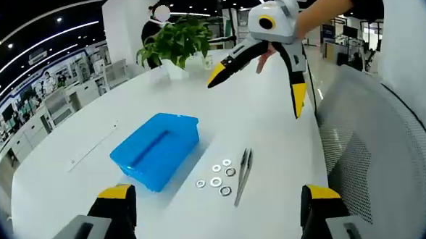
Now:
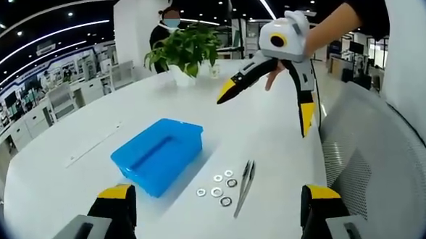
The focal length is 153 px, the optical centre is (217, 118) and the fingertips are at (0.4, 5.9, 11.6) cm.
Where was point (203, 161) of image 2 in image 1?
[200, 152]
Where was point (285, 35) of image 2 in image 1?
[274, 17]
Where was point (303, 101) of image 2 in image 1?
[294, 81]
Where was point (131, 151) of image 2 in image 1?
[129, 148]
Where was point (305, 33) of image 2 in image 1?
[294, 15]
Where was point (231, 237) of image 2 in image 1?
[233, 227]
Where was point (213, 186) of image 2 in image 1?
[212, 176]
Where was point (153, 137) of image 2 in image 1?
[150, 132]
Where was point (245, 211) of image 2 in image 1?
[245, 200]
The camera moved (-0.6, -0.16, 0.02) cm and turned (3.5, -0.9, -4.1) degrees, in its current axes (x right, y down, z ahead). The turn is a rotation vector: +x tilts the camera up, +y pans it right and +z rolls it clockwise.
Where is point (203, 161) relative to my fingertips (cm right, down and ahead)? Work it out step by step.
In image 1: (200, 152)
Lens distortion: small
Without the rotation = (200, 152) rotated by (-3.5, 0.9, 4.1) degrees = (199, 161)
Shift in x = 199 - 203 = -4 px, too small to triangulate
Depth ≈ 29.8 cm
Right of the camera ≈ -2.9 cm
Down from the camera ≈ 8.6 cm
From the fingertips = (right, down, depth) - fingertips = (-2.9, 8.6, 29.8) - (0.4, 5.9, 11.6) = (-3.3, 2.7, 18.2) cm
Is that point where the fingertips would close? no
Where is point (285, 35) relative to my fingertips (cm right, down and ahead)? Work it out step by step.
In image 1: (274, 17)
Lens distortion: too large to triangulate
Depth ≈ 18.8 cm
Right of the camera ≈ 10.1 cm
Down from the camera ≈ -12.3 cm
From the fingertips = (right, down, depth) - fingertips = (10.1, -12.3, 18.8) - (0.4, 5.9, 11.6) = (9.7, -18.2, 7.2) cm
Is that point where the fingertips would close? no
